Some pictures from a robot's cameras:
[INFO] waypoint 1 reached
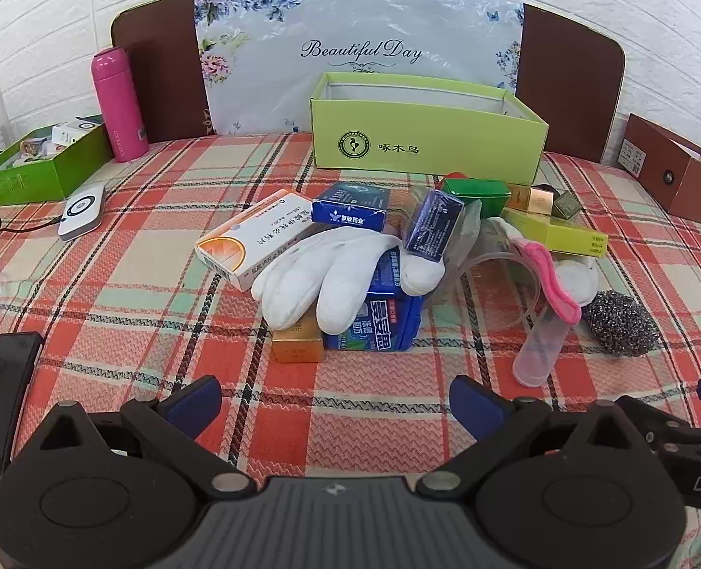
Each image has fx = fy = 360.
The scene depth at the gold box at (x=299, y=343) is 22cm.
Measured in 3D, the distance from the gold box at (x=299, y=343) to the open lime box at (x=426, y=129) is 28cm.
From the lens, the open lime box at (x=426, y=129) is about 37cm away.
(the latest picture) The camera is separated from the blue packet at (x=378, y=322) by 21cm.
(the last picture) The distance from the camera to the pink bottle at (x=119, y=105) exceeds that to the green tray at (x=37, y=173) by 6cm.
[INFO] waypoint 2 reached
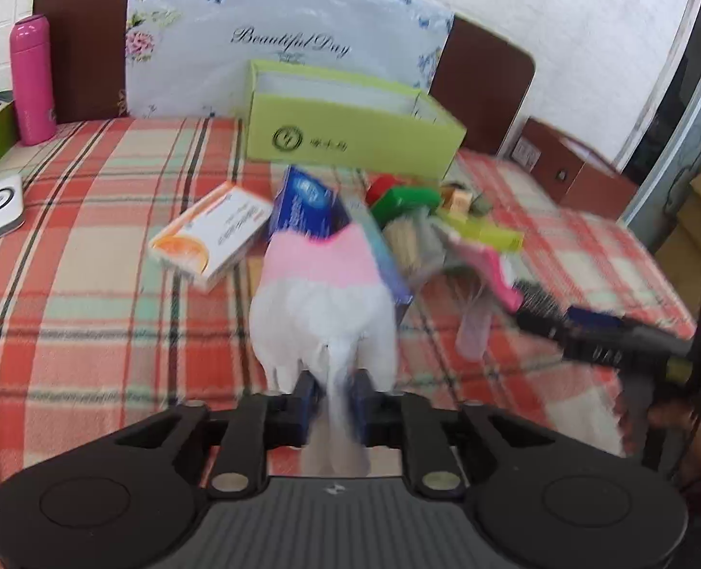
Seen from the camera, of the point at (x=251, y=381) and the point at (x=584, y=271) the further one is the point at (x=584, y=271).
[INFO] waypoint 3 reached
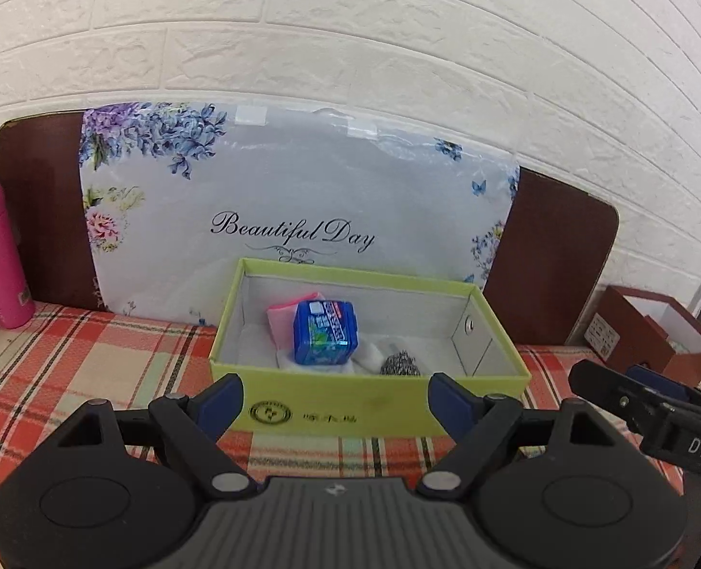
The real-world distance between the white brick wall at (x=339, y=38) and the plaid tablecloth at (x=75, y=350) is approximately 44cm.
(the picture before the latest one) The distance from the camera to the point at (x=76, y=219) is 27cm.
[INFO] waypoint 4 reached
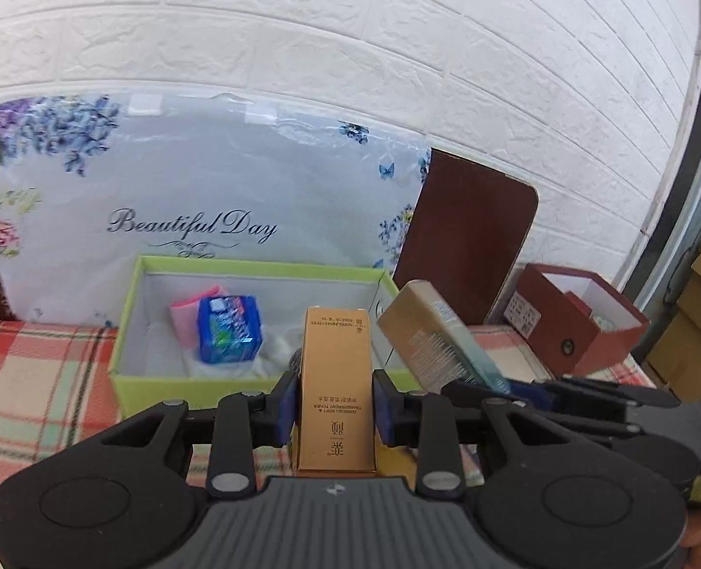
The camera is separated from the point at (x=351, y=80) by 32cm.
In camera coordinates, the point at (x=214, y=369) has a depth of 33cm.
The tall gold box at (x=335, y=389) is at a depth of 13cm.
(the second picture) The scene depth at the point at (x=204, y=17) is 36cm.
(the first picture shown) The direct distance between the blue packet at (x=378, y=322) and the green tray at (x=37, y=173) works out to 54cm.
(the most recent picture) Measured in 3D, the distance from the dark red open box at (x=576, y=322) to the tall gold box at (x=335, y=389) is 47cm.
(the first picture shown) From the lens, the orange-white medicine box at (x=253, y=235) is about 30cm away.
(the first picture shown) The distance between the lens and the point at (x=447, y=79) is 46cm.
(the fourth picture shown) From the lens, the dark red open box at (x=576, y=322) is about 45cm away.
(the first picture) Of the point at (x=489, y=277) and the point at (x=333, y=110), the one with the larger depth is the point at (x=333, y=110).
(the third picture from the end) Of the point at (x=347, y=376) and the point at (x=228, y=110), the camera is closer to the point at (x=347, y=376).
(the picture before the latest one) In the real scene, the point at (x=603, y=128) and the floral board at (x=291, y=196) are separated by 42cm, point to point.
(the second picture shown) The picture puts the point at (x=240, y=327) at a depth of 25cm.
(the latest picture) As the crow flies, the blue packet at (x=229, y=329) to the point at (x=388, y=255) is 20cm.
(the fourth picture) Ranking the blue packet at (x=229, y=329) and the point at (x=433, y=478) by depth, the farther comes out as the blue packet at (x=229, y=329).
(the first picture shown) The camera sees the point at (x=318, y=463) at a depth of 18cm.
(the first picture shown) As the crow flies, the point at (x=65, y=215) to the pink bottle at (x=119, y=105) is 22cm.
